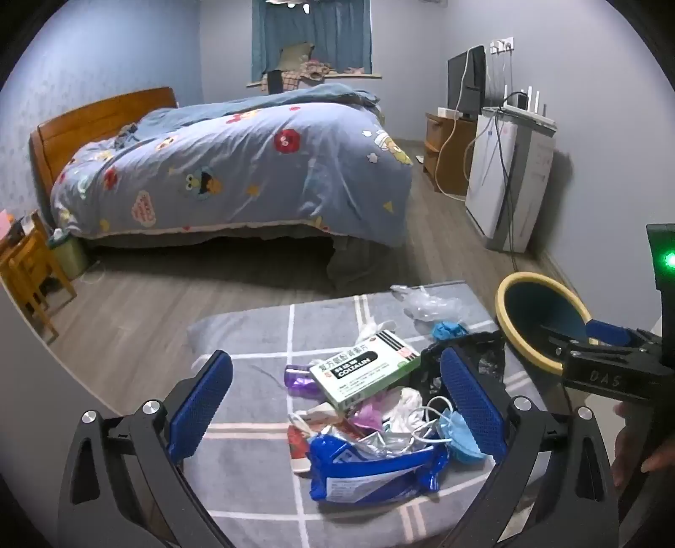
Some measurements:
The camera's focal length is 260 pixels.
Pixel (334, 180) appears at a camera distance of 651 mm.
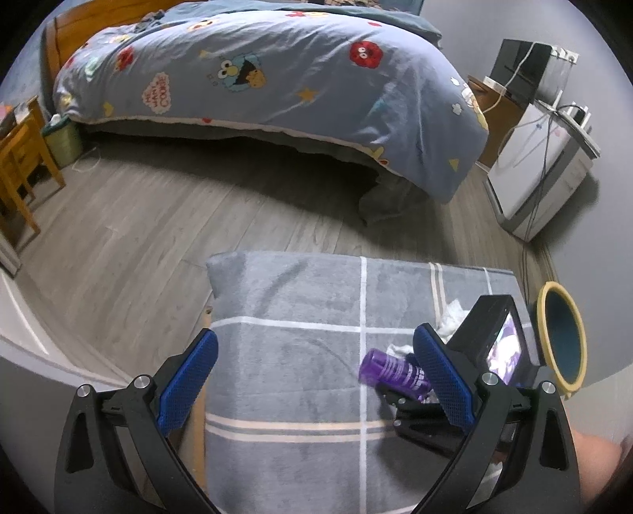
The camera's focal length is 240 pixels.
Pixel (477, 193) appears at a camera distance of 972 mm.
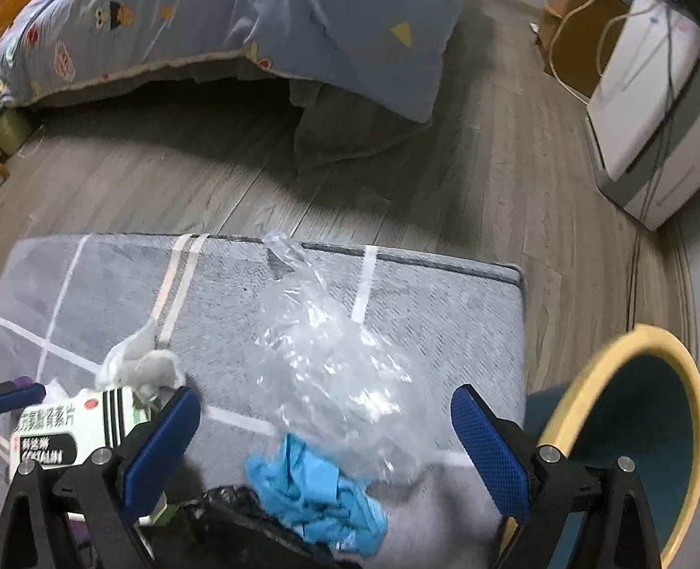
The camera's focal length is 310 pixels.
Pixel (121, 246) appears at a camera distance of 197 mm.
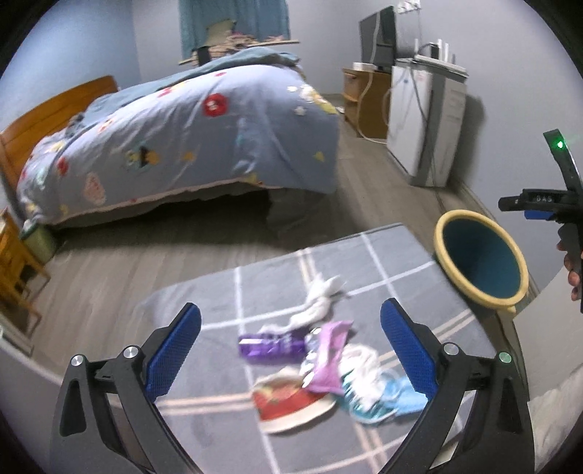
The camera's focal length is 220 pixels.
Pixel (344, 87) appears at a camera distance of 1498 mm.
